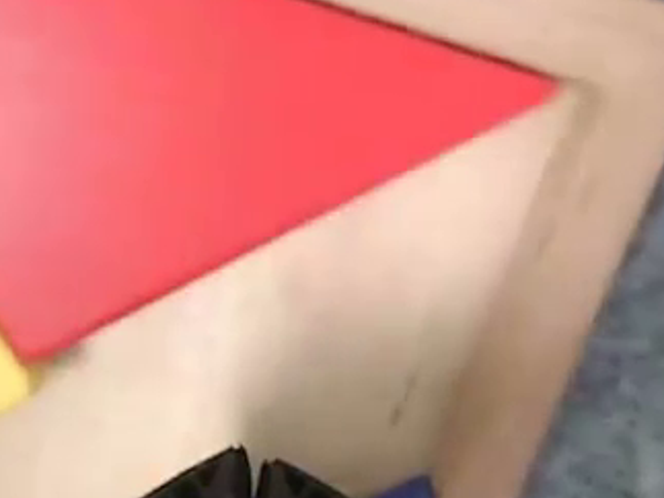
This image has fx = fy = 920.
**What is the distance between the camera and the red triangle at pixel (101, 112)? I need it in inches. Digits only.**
4.0

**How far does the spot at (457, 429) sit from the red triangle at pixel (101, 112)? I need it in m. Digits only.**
0.058

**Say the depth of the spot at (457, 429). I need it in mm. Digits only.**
117

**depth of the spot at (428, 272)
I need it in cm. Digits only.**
11.4

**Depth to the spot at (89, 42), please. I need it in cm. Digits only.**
10.0

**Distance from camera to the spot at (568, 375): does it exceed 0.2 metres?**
no

